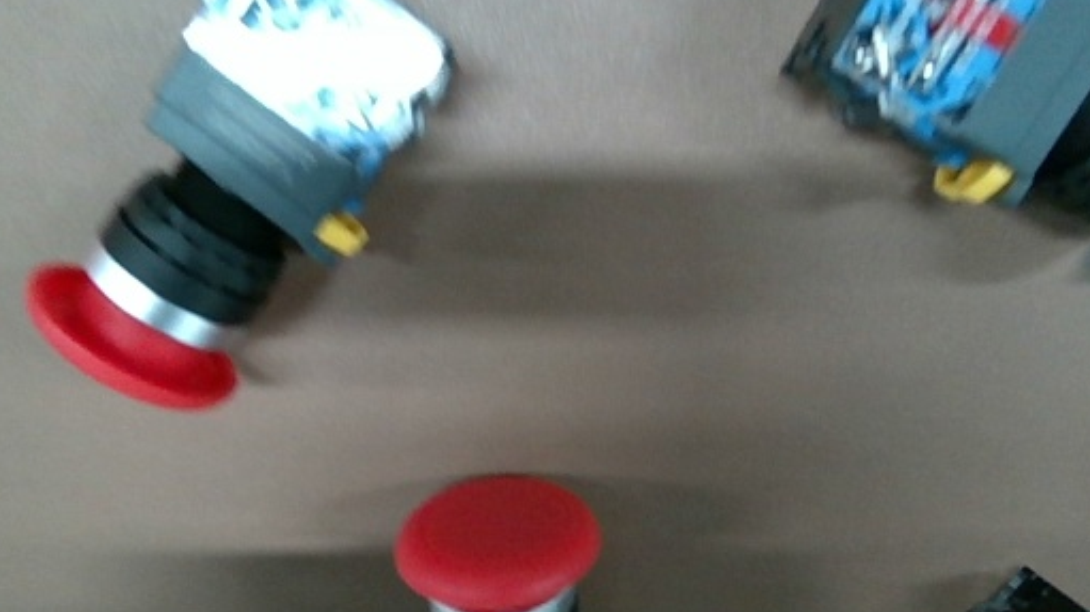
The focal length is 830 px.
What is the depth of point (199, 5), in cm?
15.1
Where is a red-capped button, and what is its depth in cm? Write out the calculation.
Pixel: (493, 544)
Endpoints: (397, 546), (598, 546)
Size in pixels = 598 - 397 = 201 px
Actual size ≈ 3.8 cm
Depth = focal length × actual size / size in pixels = 830 × 3.8 / 201 = 15.7 cm
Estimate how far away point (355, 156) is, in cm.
13.2
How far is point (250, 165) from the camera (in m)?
0.131
